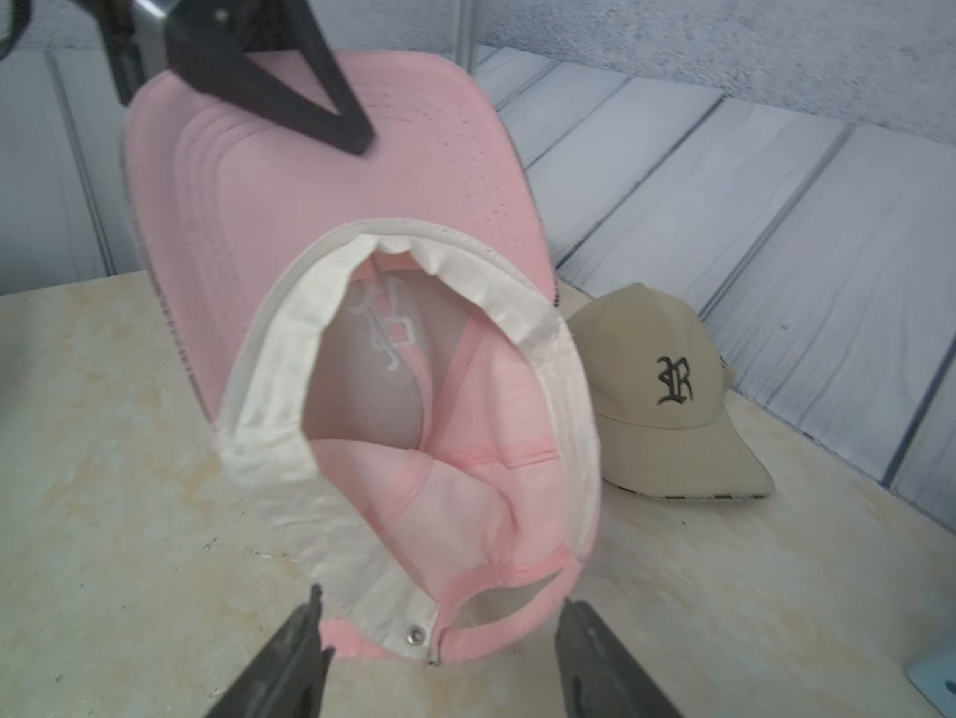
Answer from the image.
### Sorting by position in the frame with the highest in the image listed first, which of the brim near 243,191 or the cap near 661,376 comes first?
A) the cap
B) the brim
B

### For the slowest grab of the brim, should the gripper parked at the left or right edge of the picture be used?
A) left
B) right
B

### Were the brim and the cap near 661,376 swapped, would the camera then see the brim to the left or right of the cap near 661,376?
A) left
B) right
B

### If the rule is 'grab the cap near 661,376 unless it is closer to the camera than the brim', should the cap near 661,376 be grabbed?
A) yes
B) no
A

